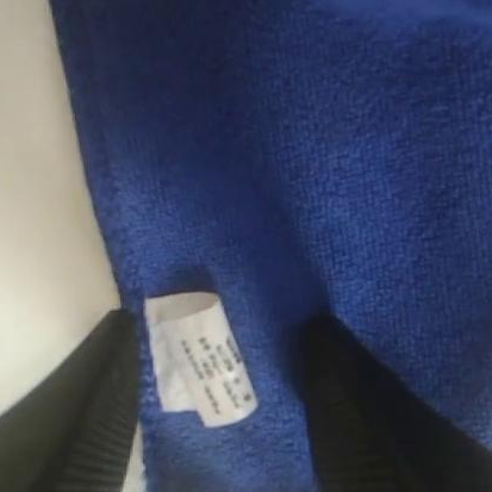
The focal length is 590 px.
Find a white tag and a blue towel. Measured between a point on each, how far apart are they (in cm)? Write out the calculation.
White tag: at (201, 375), depth ≈ 11.7 cm
Blue towel: at (349, 129), depth ≈ 11.3 cm
Gap in the image plane ≈ 5.6 cm
Depth gap = 11.7 - 11.3 = 0.4 cm
Total distance = √(gap in the image plane² + depth gap²) = √(5.6² + 0.4²) = 5.6 cm
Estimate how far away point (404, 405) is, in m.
0.08
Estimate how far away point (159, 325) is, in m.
0.12
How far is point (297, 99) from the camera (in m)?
0.11
